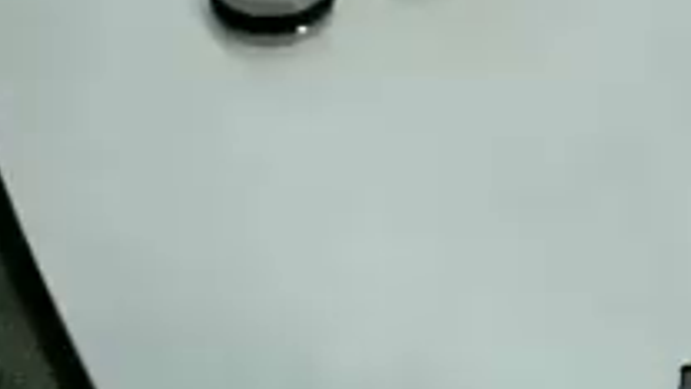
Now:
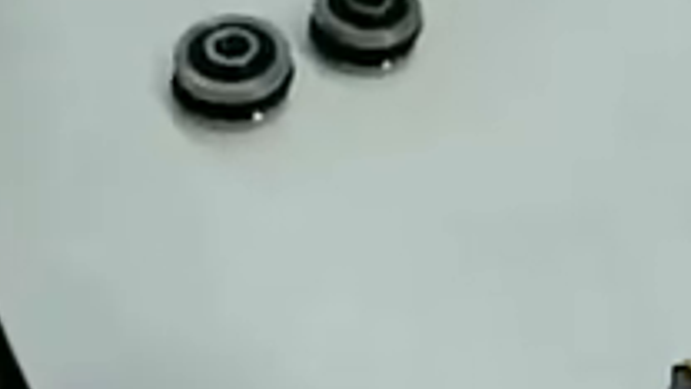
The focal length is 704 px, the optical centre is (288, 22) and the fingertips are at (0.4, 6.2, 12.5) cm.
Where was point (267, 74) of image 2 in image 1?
out of view
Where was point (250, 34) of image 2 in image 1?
out of view
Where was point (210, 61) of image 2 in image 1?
out of view
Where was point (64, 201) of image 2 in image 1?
[100, 126]
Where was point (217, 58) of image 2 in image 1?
out of view
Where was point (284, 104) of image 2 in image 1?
[328, 16]
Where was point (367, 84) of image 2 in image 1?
out of view
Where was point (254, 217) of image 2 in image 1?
[292, 135]
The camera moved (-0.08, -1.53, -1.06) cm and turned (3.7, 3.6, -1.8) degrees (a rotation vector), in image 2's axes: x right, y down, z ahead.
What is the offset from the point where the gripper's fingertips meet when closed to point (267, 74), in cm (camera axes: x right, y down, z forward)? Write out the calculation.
Same point in image 1: out of view, so can't triangulate
Estimated depth ~ 24.3 cm
Right of the camera = (x - centre x) * depth / focal length = (267 - 288) * 24.3 / 704 = -0.7 cm
Down from the camera = (y - centre y) * depth / focal length = (74 - 22) * 24.3 / 704 = 1.8 cm
Offset = (right, down, depth) - fingertips = (-0.7, 1.8, 24.3) - (0.4, 6.2, 12.5) = (-1.1, -4.4, 11.8) cm
Would the fingertips close on that exact spot? no
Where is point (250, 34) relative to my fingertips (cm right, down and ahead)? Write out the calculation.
Same point in image 1: out of view, so can't triangulate
Estimated depth ~ 25.3 cm
Right of the camera = (x - centre x) * depth / focal length = (250 - 288) * 25.3 / 704 = -1.4 cm
Down from the camera = (y - centre y) * depth / focal length = (34 - 22) * 25.3 / 704 = 0.4 cm
Offset = (right, down, depth) - fingertips = (-1.4, 0.4, 25.3) - (0.4, 6.2, 12.5) = (-1.8, -5.8, 12.8) cm
Would the fingertips close on that exact spot? no
